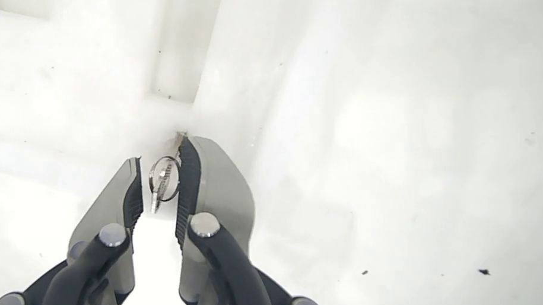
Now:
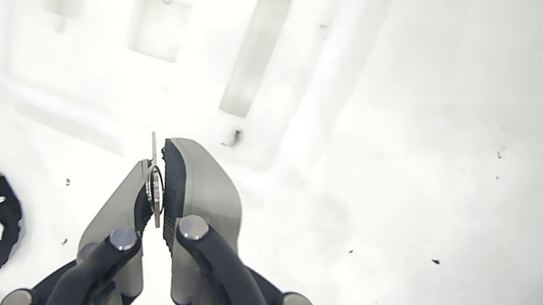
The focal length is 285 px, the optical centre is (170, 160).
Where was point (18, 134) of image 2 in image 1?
out of view
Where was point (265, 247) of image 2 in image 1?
hidden
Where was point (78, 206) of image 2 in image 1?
out of view
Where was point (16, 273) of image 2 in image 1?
out of view
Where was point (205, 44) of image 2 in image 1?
out of view
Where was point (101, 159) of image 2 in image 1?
out of view
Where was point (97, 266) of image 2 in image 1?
on the gripper
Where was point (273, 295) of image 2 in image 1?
on the gripper
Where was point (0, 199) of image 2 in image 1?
out of view
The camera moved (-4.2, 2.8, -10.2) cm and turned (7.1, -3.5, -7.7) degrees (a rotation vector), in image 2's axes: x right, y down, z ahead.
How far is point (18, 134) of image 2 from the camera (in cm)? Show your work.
Match in image 1: out of view, so can't triangulate
Estimated depth ≈ 34.0 cm
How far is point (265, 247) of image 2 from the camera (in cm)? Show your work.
Match in image 1: hidden, so can't triangulate
Estimated depth ≈ 28.9 cm
